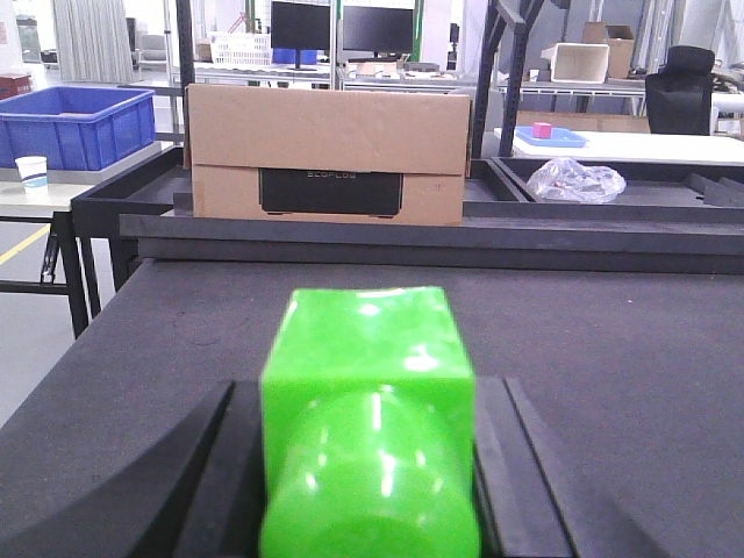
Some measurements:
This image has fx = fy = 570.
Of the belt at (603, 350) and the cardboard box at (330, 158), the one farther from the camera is the cardboard box.
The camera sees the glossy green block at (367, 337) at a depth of 9 centimeters.
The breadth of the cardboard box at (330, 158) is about 21 centimeters.
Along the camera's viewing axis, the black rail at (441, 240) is 97 centimeters out.
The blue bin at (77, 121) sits 141 centimeters from the camera.
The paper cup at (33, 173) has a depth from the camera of 138 centimeters.
